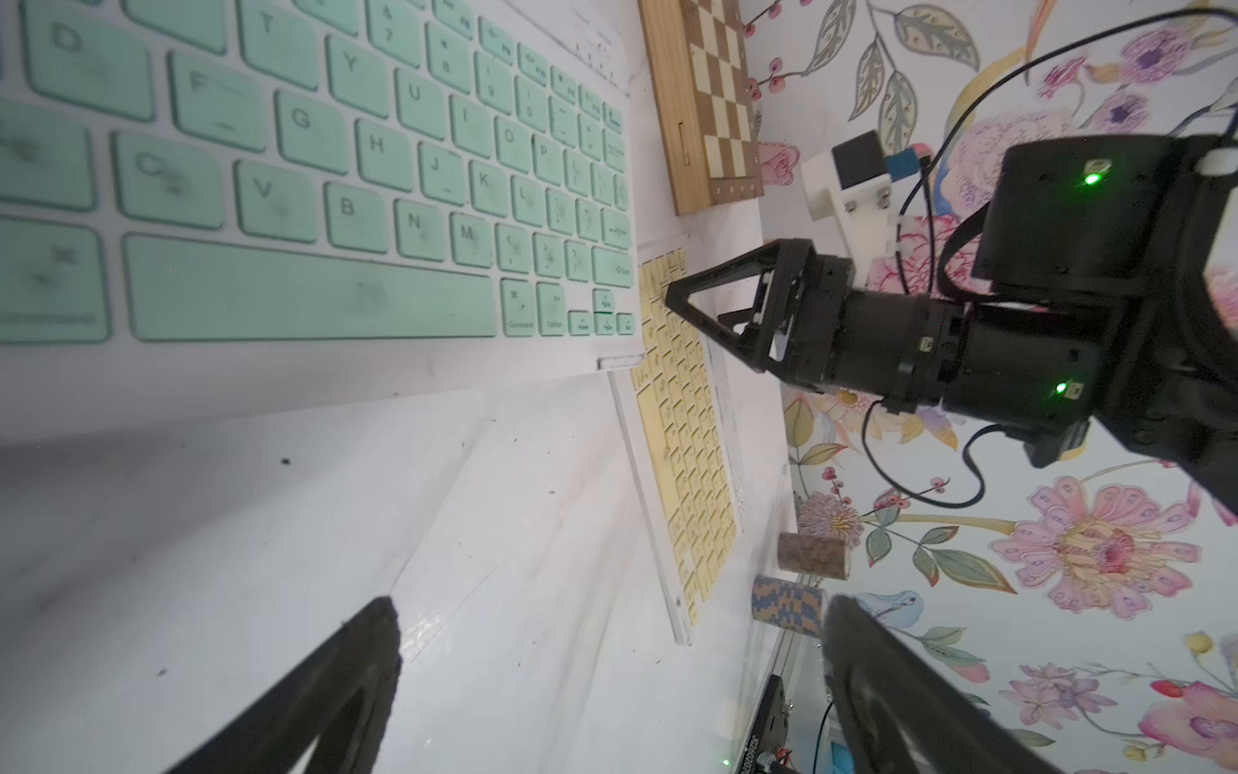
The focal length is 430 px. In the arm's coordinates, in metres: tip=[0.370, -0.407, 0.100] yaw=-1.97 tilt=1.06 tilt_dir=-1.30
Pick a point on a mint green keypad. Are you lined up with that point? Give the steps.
Mint green keypad: pixel (109, 79)
Where the gripper would land if lowered vertically: (404, 555)
Error right in the image: about -0.076 m
Error up in the image: about 0.097 m
Image right, in the arm's axes = (cos(yaw), sin(yaw)) = (cos(-1.97), sin(-1.97)) = (-0.389, -0.921)
Image up, in the arm's axes = (-sin(yaw), cos(yaw)) = (0.921, -0.389)
Move = error right * image right + error up * image up = -0.076 * (-0.389, -0.921) + 0.097 * (0.921, -0.389) = (0.119, 0.032) m
New position = tip + move = (0.370, -0.407) + (0.119, 0.032) = (0.489, -0.375) m
Length of the move = sqrt(0.119^2 + 0.032^2) = 0.123 m
Lined up (within 0.02 m)? 0.123 >= 0.02, so no
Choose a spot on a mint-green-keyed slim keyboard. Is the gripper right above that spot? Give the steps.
Mint-green-keyed slim keyboard: pixel (315, 197)
Where the gripper would land if lowered vertically: (404, 555)
Error right in the image: about -0.043 m
Error up in the image: about 0.090 m
Image right, in the arm's axes = (cos(yaw), sin(yaw)) = (cos(-1.97), sin(-1.97)) = (-0.389, -0.921)
Image up, in the arm's axes = (-sin(yaw), cos(yaw)) = (0.921, -0.389)
Move = error right * image right + error up * image up = -0.043 * (-0.389, -0.921) + 0.090 * (0.921, -0.389) = (0.100, 0.005) m
New position = tip + move = (0.370, -0.407) + (0.100, 0.005) = (0.470, -0.402) m
Length of the move = sqrt(0.100^2 + 0.005^2) = 0.100 m
Lined up (within 0.02 m)? 0.100 >= 0.02, so no
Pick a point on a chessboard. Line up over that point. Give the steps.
Chessboard: pixel (694, 30)
Where the gripper would land if lowered vertically: (404, 555)
Error right in the image: about 0.160 m
Error up in the image: about 0.280 m
Image right, in the arm's axes = (cos(yaw), sin(yaw)) = (cos(-1.97), sin(-1.97)) = (-0.389, -0.921)
Image up, in the arm's axes = (-sin(yaw), cos(yaw)) = (0.921, -0.389)
Move = error right * image right + error up * image up = 0.160 * (-0.389, -0.921) + 0.280 * (0.921, -0.389) = (0.196, -0.256) m
New position = tip + move = (0.370, -0.407) + (0.196, -0.256) = (0.566, -0.663) m
Length of the move = sqrt(0.196^2 + (-0.256)^2) = 0.322 m
Lined up before moving (within 0.02 m)? 0.322 >= 0.02, so no
